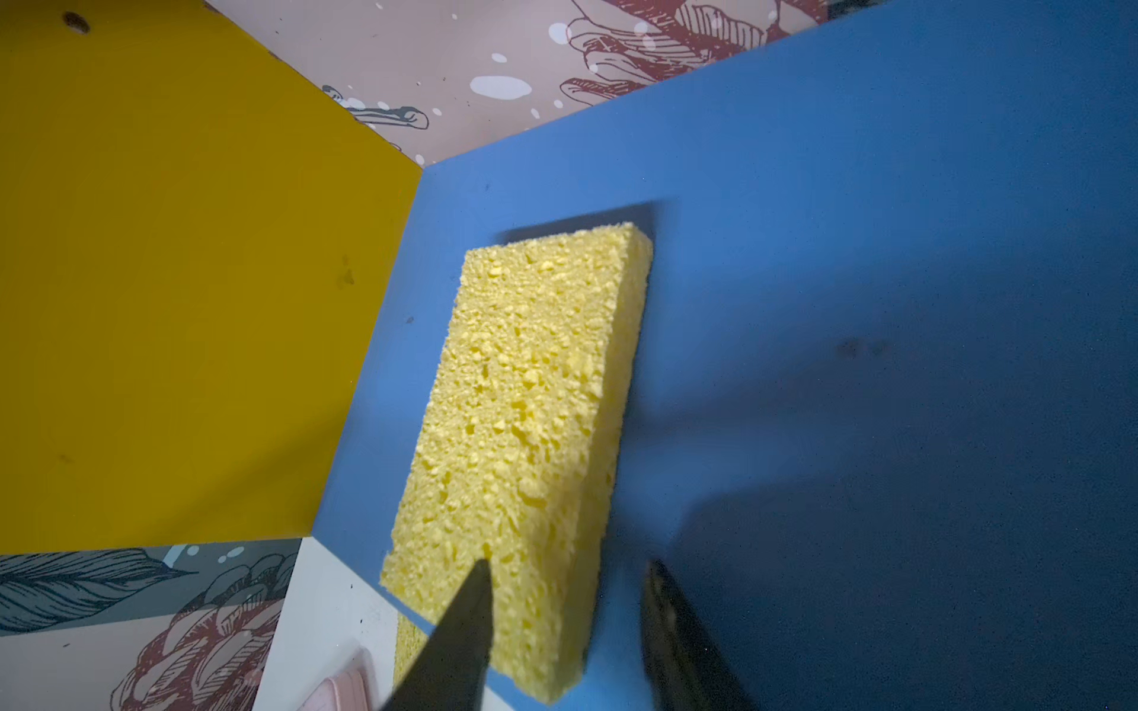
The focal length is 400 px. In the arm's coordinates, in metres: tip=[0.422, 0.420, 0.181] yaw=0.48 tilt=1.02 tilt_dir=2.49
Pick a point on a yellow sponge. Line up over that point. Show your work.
Yellow sponge: at (523, 400)
Spot straight below the gripper: (585, 575)
Gap right in the image ≈ -0.019 m
Gap up in the image ≈ 0.045 m
Image right, in the arm's axes = (cos(yaw), sin(yaw)) = (cos(0.48), sin(0.48)) = (0.887, 0.462)
Image up, in the arm's axes = (-sin(yaw), cos(yaw)) = (-0.462, 0.887)
Move = gap right * image right + gap up * image up = -0.019 * (0.887, 0.462) + 0.045 * (-0.462, 0.887) = (-0.038, 0.031) m
New position = tip + move = (0.422, 0.420) + (-0.038, 0.031) = (0.384, 0.451) m
Distance to move = sqrt((-0.038)^2 + 0.031^2) = 0.049 m
Lined up before moving (within 0.02 m)? 0.049 >= 0.02, so no
